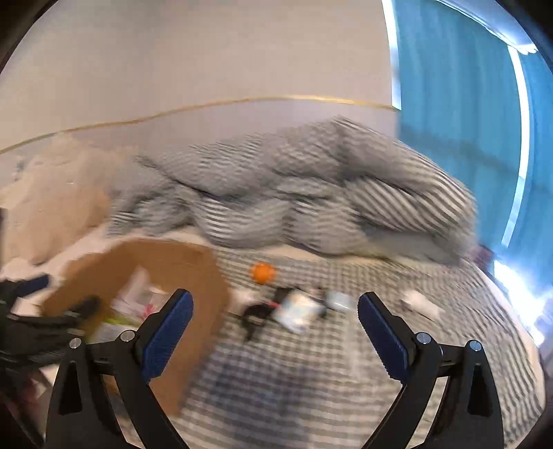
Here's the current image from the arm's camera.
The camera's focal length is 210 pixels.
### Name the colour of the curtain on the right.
The curtain is blue.

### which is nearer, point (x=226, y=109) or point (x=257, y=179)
point (x=257, y=179)

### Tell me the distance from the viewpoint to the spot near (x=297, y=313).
0.37 metres

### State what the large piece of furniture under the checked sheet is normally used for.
Sleeping on

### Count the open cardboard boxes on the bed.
One

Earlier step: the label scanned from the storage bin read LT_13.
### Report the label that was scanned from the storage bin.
LT_13

